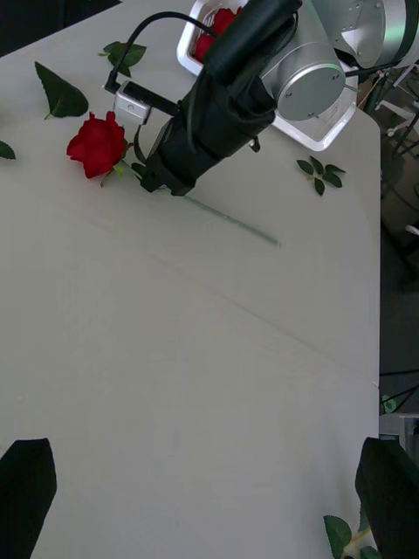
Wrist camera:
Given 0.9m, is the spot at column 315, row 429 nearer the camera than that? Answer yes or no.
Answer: Yes.
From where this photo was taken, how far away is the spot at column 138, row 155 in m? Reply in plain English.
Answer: Its depth is about 0.523m.
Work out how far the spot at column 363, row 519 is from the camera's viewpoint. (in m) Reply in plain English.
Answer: About 0.373m.
